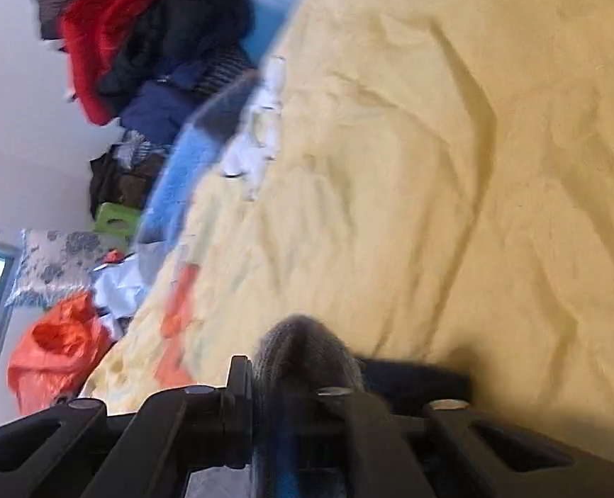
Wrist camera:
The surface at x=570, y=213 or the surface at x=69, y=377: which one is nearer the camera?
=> surface at x=570, y=213
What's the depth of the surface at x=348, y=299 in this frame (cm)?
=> 21.4
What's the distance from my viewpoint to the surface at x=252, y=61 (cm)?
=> 143.9
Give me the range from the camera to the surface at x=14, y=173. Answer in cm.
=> 257.3
